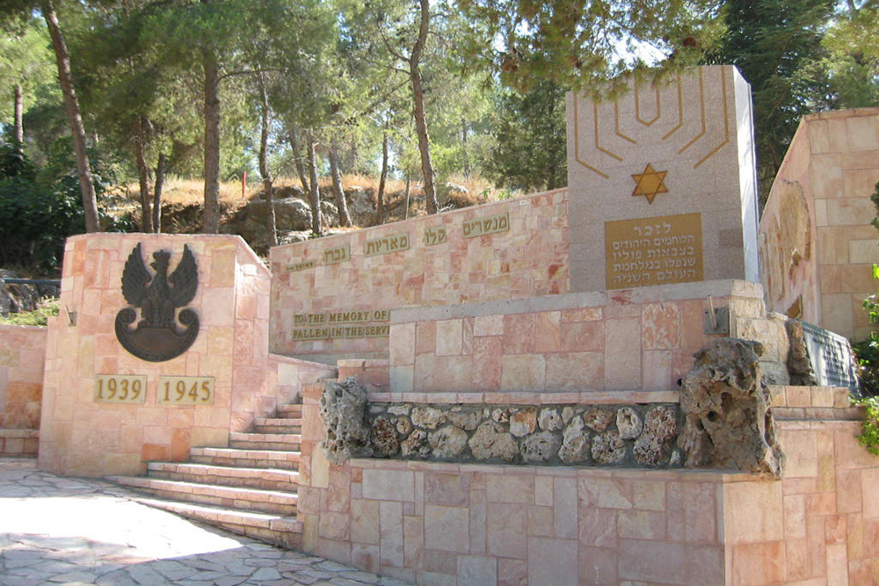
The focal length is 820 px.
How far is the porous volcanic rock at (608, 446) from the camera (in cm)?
515.2
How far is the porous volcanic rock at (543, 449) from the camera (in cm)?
547.3
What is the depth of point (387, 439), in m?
6.21
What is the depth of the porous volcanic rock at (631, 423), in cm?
509.4
